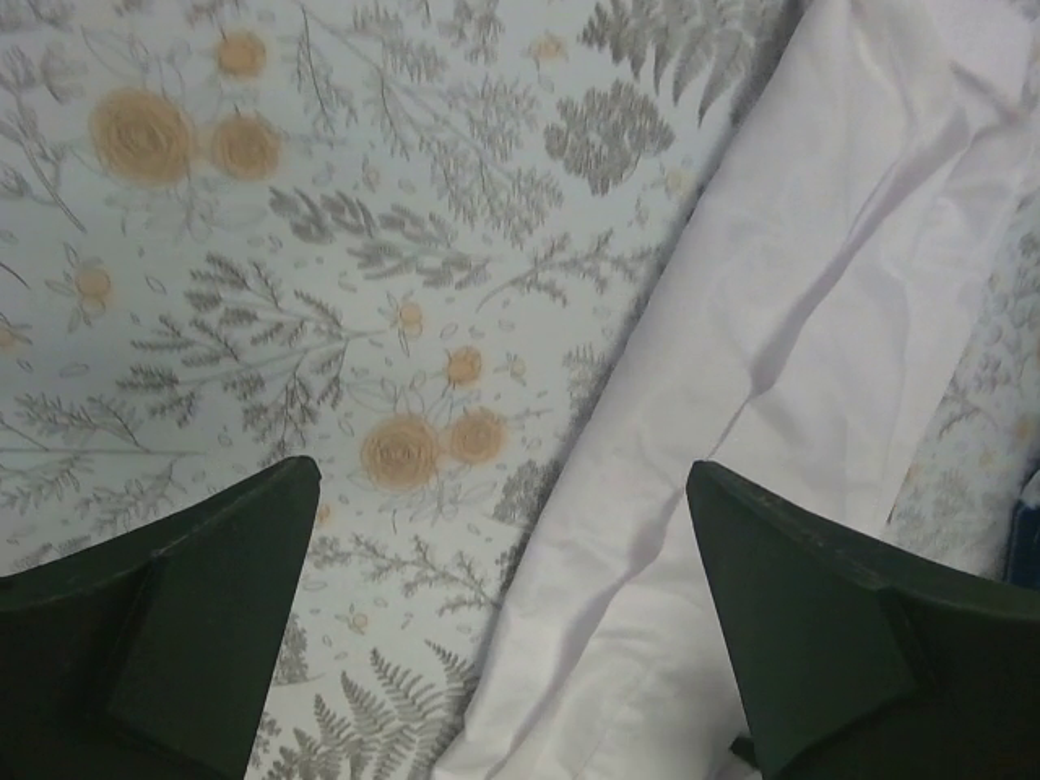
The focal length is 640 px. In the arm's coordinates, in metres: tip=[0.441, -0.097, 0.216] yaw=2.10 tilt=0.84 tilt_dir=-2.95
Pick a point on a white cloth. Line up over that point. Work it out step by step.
White cloth: at (797, 345)
Spot straight below the gripper: (377, 397)
Error right in the picture ≈ 0.259 m
Error up in the picture ≈ 0.027 m
Picture right, in the arm's axes = (cos(yaw), sin(yaw)) = (cos(2.10), sin(2.10)) = (-0.505, 0.863)
Picture up, in the arm's axes = (-sin(yaw), cos(yaw)) = (-0.863, -0.505)
Move = error right × picture right + error up × picture up = 0.259 × (-0.505, 0.863) + 0.027 × (-0.863, -0.505) = (-0.154, 0.210) m
Target = tip + move = (0.441, -0.097) + (-0.154, 0.210) = (0.287, 0.113) m
Distance to move = √((-0.154)² + 0.210²) = 0.260 m
Lined up before moving (within 0.02 m)? 0.260 ≥ 0.02, so no
